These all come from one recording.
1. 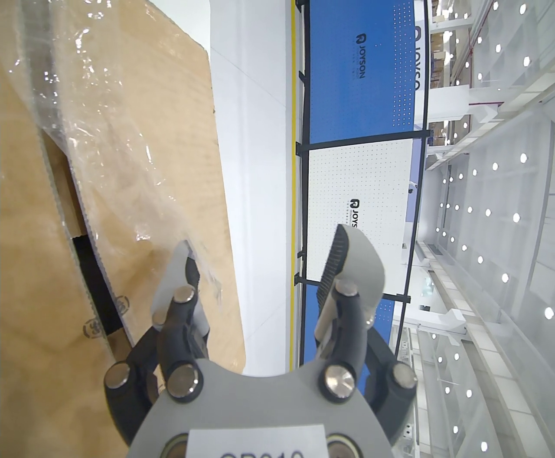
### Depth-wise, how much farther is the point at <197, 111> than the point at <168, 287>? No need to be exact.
Depth difference is 5 cm.

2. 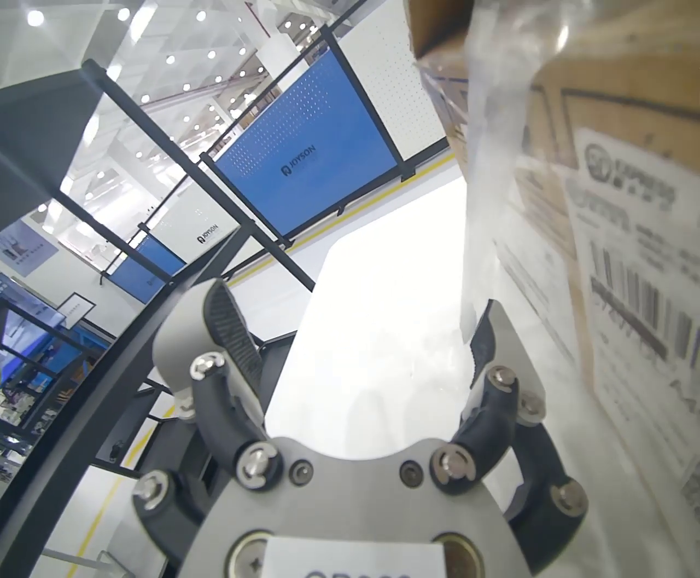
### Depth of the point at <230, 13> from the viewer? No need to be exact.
About 323 cm.

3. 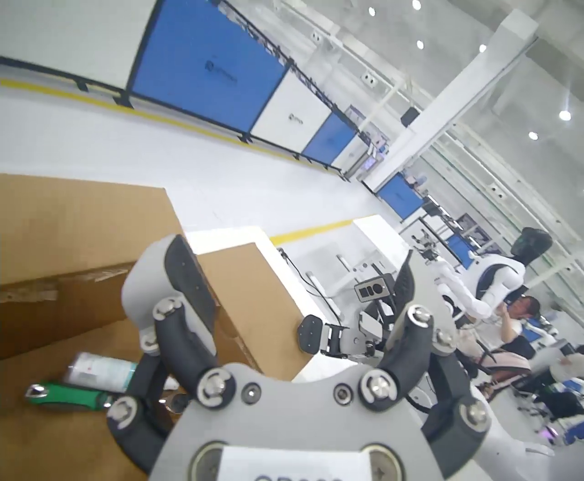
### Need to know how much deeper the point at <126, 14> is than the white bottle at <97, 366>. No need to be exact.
By about 112 cm.

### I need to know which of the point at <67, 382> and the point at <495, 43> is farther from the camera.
My answer is the point at <495, 43>.

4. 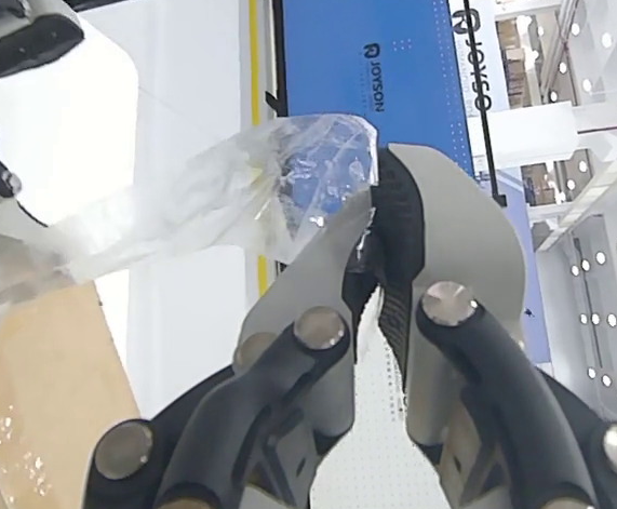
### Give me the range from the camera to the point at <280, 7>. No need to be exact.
Estimated at 287 cm.

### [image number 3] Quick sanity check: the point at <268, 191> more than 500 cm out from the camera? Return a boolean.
false

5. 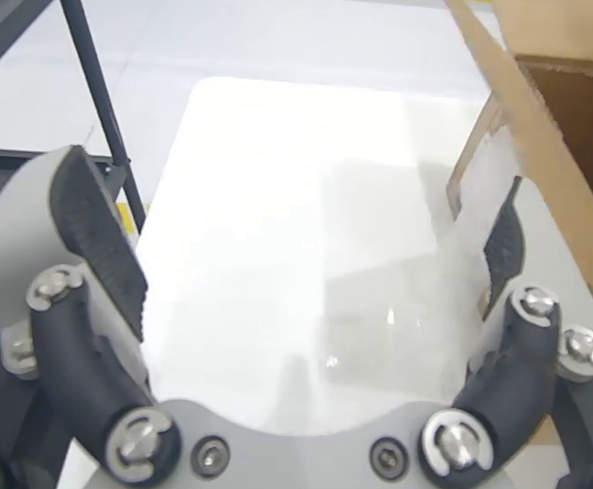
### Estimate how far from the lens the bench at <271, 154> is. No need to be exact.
45 cm, roughly.

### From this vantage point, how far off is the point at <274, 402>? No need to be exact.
It's 32 cm away.

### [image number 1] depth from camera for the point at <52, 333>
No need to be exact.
It's 9 cm away.

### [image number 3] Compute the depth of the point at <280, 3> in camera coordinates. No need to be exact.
That's 419 cm.

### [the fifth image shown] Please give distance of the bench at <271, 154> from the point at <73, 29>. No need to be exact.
It's about 33 cm.

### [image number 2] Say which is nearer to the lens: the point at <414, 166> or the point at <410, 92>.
the point at <410, 92>

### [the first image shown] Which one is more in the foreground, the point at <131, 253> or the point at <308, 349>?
The point at <131, 253>, by the look of it.

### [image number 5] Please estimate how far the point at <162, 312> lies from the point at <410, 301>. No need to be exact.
Around 20 cm, point to point.

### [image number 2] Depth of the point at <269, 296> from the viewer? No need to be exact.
Roughly 220 cm from the viewpoint.

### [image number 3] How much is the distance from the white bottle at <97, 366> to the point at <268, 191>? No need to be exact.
It comes to 244 cm.

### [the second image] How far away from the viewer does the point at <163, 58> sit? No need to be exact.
It's roughly 332 cm from the lens.

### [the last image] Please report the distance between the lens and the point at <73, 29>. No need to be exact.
Roughly 50 cm from the viewpoint.

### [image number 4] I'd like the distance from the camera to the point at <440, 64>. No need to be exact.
Its depth is about 254 cm.

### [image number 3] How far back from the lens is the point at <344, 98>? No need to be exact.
About 583 cm from the camera.

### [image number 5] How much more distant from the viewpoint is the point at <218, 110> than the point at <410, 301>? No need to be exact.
I'd say 11 cm.

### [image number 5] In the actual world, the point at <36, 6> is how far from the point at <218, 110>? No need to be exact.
Somewhere around 22 cm.

